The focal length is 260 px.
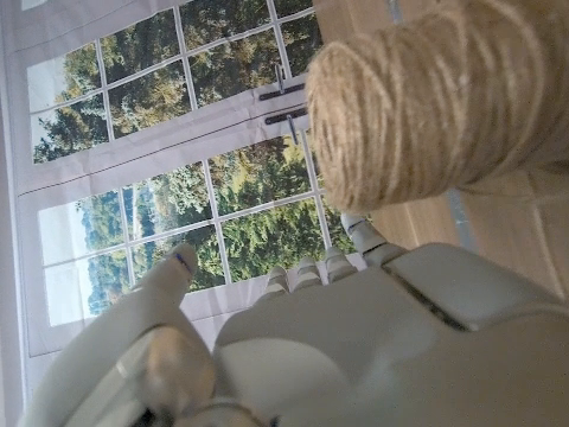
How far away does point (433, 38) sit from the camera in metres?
0.097

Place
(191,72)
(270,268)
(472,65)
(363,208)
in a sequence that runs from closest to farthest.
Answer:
1. (472,65)
2. (363,208)
3. (270,268)
4. (191,72)

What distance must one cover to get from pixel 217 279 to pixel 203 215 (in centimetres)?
12.0

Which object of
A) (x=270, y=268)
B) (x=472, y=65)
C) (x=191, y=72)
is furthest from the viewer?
(x=191, y=72)

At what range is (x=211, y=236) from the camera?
19.99 inches

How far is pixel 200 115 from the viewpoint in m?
0.534

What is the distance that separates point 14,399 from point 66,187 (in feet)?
1.376

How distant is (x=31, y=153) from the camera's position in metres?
0.556

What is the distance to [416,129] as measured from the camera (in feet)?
0.326

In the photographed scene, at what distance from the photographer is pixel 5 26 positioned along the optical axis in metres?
0.610

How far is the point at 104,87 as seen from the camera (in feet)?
1.846

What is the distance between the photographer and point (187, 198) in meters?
0.517

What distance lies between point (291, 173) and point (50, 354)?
1.973 ft

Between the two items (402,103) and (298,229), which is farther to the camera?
(298,229)

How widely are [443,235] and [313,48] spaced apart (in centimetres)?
43.2

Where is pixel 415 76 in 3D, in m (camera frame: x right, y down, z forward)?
(0.044, -0.043, 0.097)

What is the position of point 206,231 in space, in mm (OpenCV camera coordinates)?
(-156, 34, 509)

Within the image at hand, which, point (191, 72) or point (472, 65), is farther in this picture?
point (191, 72)

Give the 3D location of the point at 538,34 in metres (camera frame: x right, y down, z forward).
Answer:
(0.080, -0.052, 0.096)

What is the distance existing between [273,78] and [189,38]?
21.0cm

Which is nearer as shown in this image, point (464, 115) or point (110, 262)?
point (464, 115)

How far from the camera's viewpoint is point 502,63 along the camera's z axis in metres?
0.096

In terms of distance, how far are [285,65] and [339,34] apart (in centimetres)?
13.9
